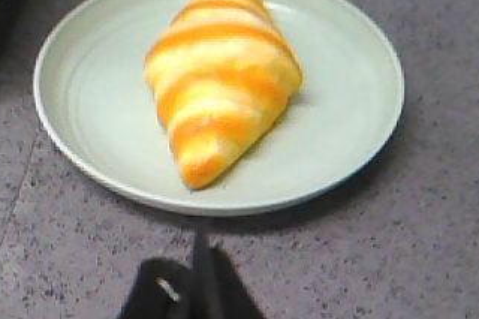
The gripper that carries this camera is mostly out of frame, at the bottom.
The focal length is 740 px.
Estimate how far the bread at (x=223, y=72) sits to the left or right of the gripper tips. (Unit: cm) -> Right 2.0 cm.
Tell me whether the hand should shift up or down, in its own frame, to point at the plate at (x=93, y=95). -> Down.
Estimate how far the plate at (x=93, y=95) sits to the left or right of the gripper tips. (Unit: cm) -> Left 5.0 cm.
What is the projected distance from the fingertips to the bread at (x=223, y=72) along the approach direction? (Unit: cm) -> Around 25.3 cm.
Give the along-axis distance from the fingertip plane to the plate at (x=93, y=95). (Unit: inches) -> Around 11.5 in.
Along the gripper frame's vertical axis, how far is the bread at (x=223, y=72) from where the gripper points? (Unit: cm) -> Down 4.0 cm.
